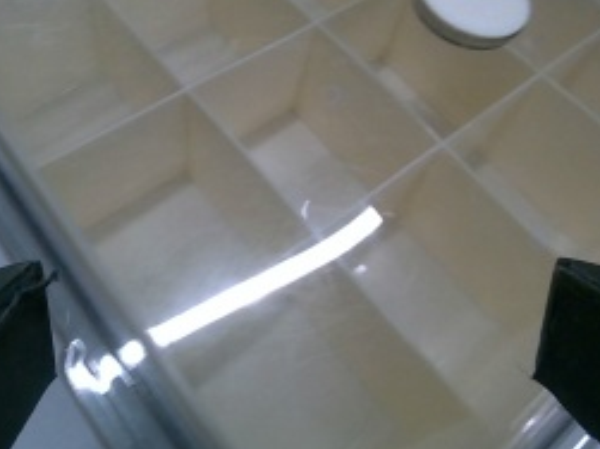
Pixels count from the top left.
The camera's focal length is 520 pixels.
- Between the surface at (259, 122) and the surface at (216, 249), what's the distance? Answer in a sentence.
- The surface at (259, 122) and the surface at (216, 249) are 6.0 centimetres apart.
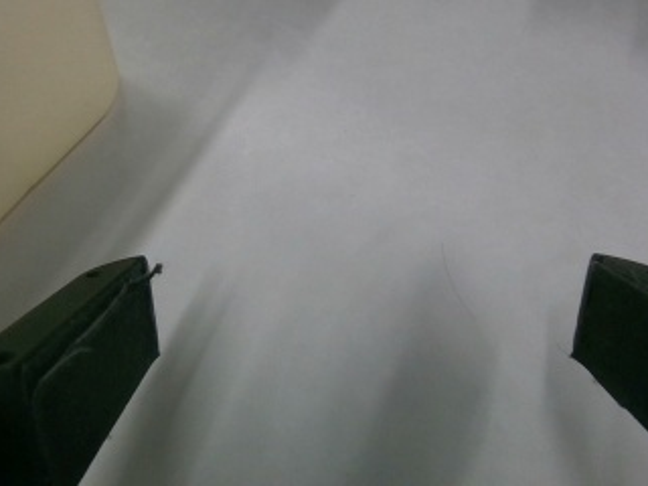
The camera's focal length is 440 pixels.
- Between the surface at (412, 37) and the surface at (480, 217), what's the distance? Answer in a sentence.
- The surface at (412, 37) and the surface at (480, 217) are 8.4 centimetres apart.
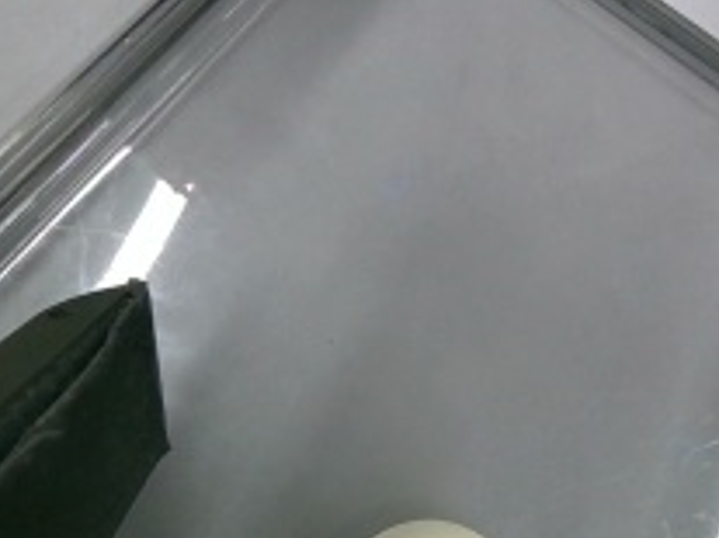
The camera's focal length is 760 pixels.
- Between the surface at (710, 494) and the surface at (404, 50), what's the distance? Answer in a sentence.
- The surface at (710, 494) and the surface at (404, 50) are 11.1 centimetres apart.
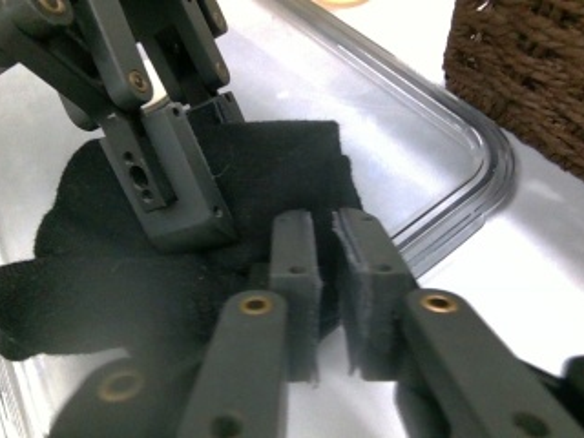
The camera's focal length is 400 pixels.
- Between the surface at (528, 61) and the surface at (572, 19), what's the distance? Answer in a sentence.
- The surface at (528, 61) and the surface at (572, 19) are 1.8 centimetres apart.
